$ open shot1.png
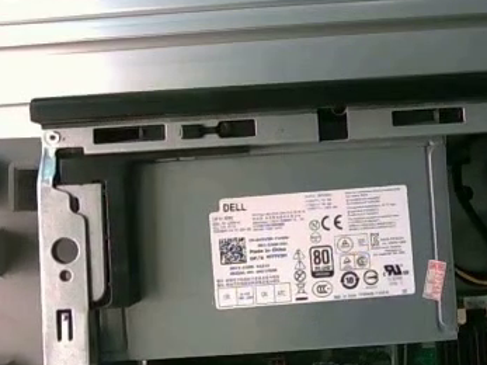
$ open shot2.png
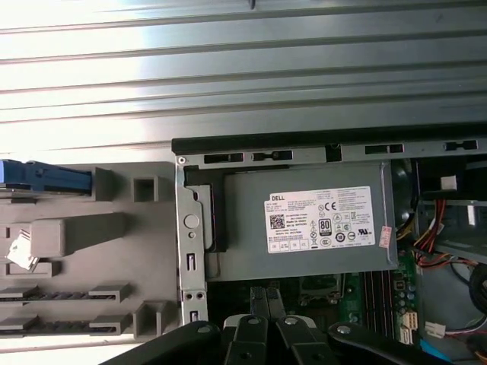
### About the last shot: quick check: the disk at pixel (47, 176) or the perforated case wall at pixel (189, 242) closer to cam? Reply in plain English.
Of the two, the disk at pixel (47, 176) and the perforated case wall at pixel (189, 242), the one nearest the camera is the perforated case wall.

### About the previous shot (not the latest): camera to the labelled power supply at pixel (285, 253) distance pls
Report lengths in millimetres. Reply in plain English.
The labelled power supply at pixel (285, 253) has a depth from the camera of 215 millimetres.

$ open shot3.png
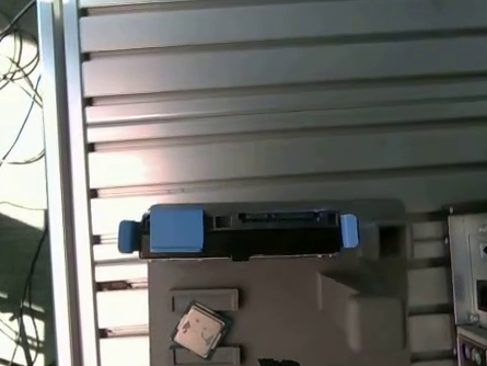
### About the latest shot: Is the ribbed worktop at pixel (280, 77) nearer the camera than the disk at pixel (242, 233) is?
no

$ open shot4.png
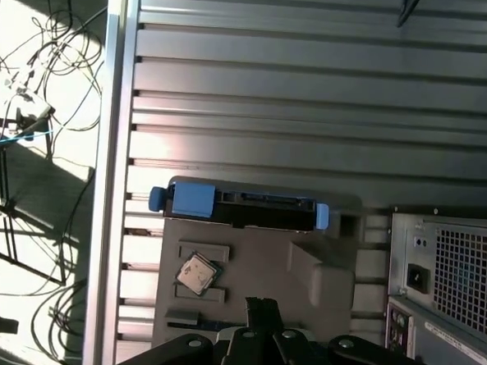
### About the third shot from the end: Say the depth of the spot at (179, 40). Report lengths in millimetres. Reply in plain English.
Along the camera's viewing axis, the spot at (179, 40) is 383 millimetres out.

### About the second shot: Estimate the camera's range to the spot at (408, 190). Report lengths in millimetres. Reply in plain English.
The distance between the lens and the spot at (408, 190) is 364 millimetres.

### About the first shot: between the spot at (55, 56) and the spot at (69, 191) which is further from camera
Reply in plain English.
When the spot at (55, 56) and the spot at (69, 191) are compared by camera distance, the farther is the spot at (55, 56).

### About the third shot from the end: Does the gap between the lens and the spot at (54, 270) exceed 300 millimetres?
yes

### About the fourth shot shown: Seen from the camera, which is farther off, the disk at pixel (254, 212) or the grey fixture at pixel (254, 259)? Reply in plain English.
Of the disk at pixel (254, 212) and the grey fixture at pixel (254, 259), the camera is farther from the grey fixture.

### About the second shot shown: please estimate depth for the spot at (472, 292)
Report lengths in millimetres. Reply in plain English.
Judging by eye, the spot at (472, 292) is 323 millimetres from the camera.

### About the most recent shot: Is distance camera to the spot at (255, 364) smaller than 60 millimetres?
no

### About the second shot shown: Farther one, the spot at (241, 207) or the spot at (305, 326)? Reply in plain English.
Of the pair the spot at (241, 207) and the spot at (305, 326), the one farther out is the spot at (241, 207).

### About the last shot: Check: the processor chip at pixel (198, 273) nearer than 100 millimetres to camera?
no

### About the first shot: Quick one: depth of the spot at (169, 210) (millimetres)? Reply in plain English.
The z-distance from the camera to the spot at (169, 210) is 219 millimetres.

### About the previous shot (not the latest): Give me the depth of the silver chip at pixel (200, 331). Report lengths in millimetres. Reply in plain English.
Measured from the camera, the silver chip at pixel (200, 331) is 341 millimetres away.

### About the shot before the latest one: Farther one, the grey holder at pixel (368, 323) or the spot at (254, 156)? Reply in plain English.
Seen from the camera, of the grey holder at pixel (368, 323) and the spot at (254, 156) the further one is the spot at (254, 156).

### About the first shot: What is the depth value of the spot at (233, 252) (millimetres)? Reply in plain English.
The camera is separated from the spot at (233, 252) by 217 millimetres.

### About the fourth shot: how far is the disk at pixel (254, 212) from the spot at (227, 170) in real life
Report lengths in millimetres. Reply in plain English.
The real-world distance between the spot at (227, 170) and the disk at pixel (254, 212) is approximately 163 millimetres.

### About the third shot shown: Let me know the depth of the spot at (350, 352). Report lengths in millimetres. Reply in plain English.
The spot at (350, 352) has a depth from the camera of 353 millimetres.

